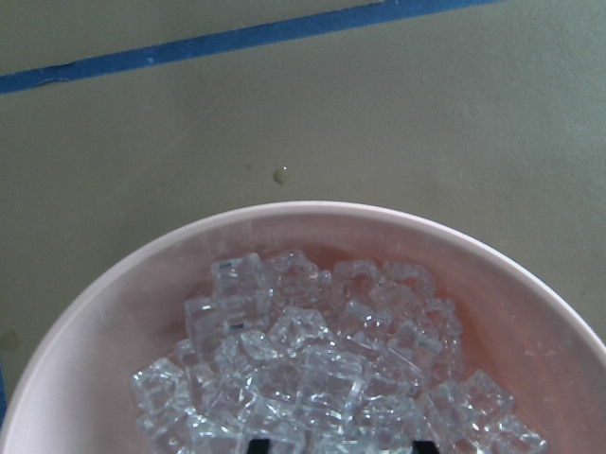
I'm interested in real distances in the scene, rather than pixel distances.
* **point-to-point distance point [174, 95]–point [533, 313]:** 7.5 inches.
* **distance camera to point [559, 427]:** 6.4 inches.
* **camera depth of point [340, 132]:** 8.7 inches.
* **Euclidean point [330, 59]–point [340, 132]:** 1.5 inches.
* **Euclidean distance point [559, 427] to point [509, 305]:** 2.2 inches.
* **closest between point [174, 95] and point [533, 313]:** Point [533, 313].
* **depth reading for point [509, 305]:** 5.8 inches.
